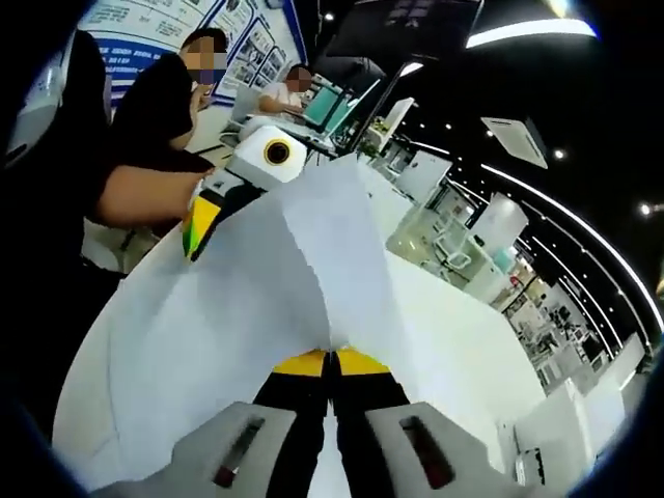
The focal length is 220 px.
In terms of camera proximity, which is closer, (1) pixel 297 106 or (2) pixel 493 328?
(2) pixel 493 328

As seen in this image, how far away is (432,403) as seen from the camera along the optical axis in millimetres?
218

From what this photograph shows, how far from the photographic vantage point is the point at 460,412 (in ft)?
0.714

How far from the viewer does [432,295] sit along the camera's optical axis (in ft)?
1.596

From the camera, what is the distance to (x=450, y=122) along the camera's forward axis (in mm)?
3609

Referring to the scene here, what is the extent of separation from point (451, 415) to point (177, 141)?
1042 mm

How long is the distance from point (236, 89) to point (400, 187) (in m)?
2.601

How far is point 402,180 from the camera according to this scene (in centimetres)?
275.2

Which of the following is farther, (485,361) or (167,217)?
(485,361)

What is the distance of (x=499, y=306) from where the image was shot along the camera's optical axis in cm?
289.4

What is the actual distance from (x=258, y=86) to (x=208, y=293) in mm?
3855

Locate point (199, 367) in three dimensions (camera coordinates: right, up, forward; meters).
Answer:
(-0.108, -0.095, 0.137)

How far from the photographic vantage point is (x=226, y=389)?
13.6 cm

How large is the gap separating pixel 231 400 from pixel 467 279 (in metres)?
3.948

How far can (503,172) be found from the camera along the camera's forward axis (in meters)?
3.531

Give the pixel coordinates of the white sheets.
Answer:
(259, 311)

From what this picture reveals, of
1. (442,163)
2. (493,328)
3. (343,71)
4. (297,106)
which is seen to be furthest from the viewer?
(442,163)

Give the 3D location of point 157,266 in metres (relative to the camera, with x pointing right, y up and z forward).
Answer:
(-0.187, -0.015, 0.181)
